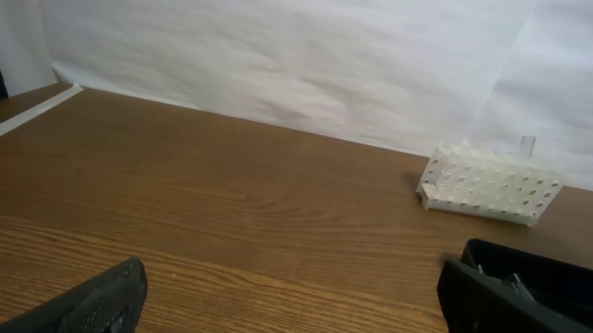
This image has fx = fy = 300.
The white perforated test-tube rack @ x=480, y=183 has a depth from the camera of 44.1 centimeters.
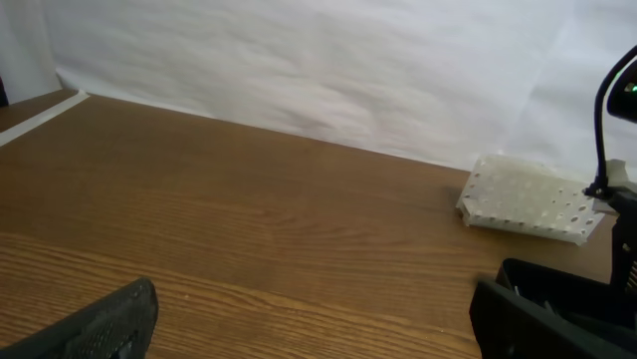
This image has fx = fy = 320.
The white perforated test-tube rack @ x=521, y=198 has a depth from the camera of 44.0 centimeters.
